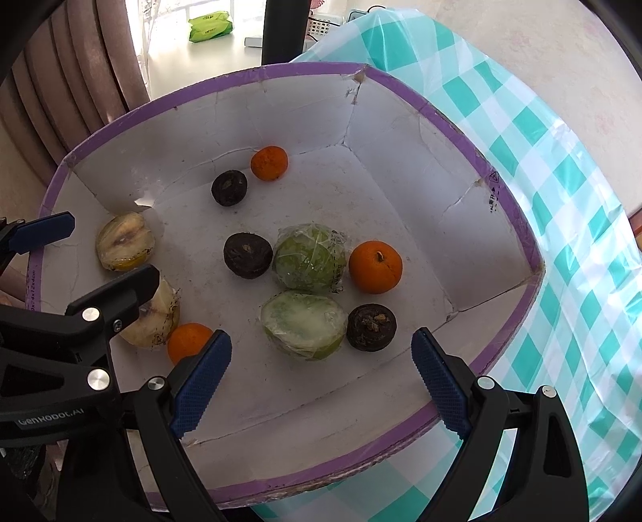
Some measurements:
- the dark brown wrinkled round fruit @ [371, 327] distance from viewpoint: 7 in
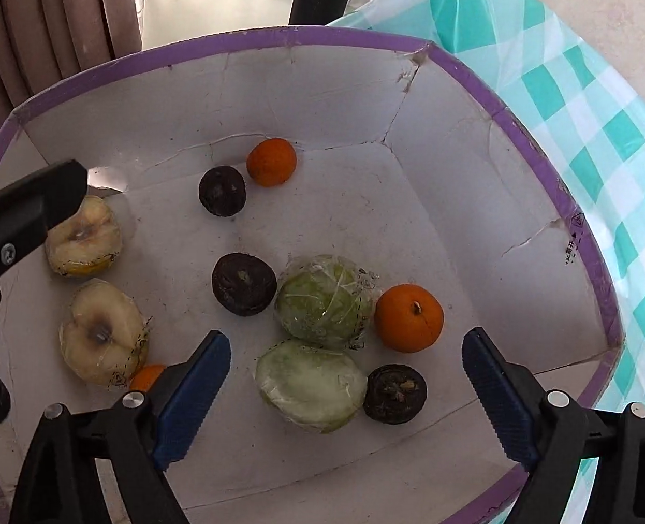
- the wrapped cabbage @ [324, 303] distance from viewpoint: 7 in
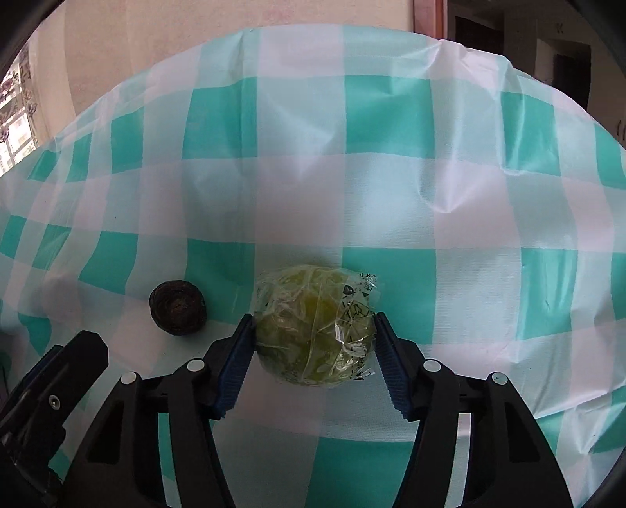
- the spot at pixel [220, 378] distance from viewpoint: 3 in
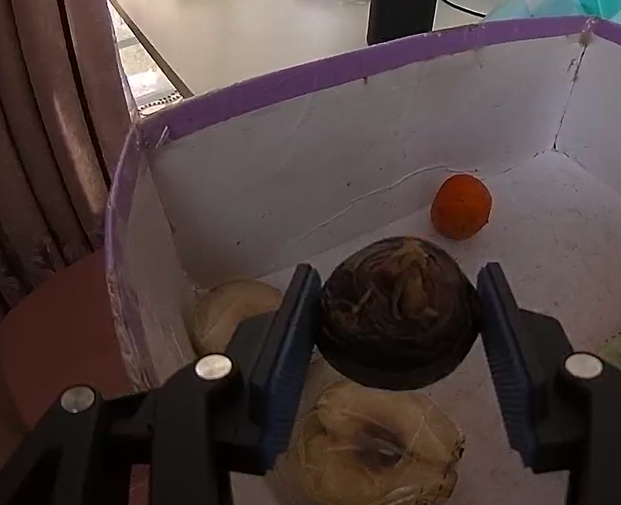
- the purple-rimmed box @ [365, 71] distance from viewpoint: 9 in
